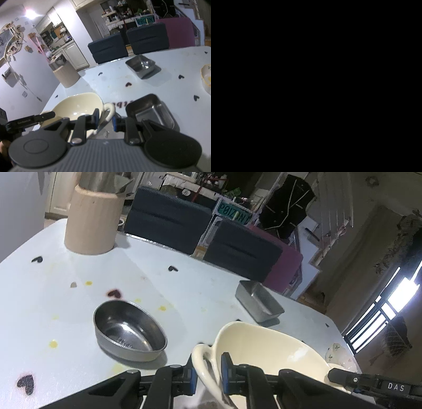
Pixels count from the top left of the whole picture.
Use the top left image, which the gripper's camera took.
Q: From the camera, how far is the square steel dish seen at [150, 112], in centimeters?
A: Around 30.8 cm.
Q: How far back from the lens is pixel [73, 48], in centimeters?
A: Around 237.1 cm.
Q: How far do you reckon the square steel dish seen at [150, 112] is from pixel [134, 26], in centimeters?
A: Around 197.6 cm.
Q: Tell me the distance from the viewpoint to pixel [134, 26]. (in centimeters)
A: Around 164.3 cm.
